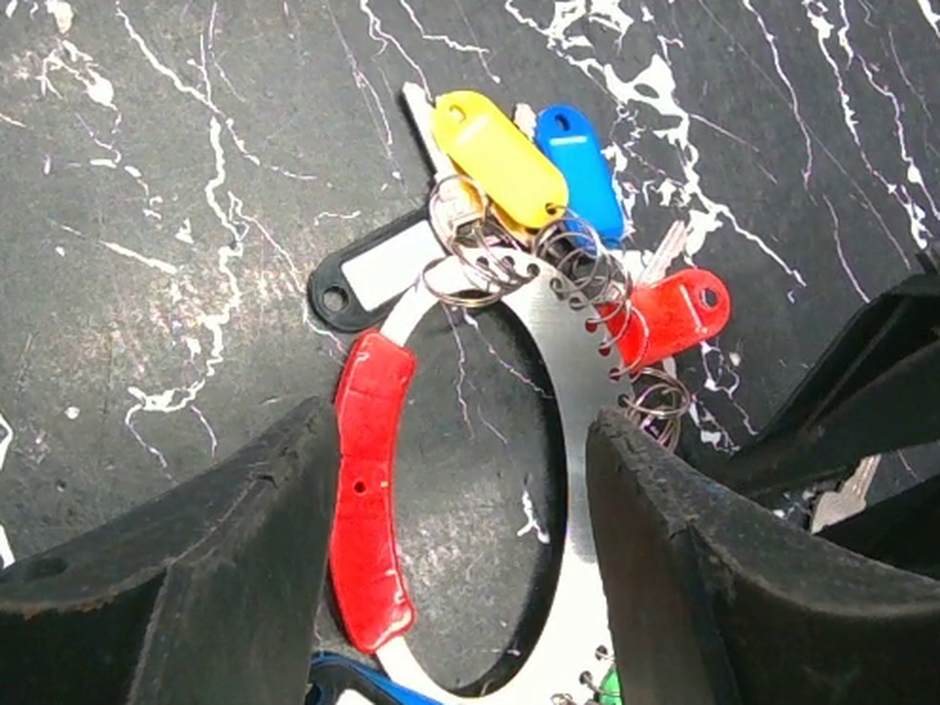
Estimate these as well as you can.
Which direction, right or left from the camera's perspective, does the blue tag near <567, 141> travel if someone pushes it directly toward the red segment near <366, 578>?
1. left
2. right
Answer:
1
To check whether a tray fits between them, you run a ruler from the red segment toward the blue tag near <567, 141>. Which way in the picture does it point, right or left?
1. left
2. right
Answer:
2
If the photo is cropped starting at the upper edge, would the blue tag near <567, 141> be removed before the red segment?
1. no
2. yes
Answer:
2
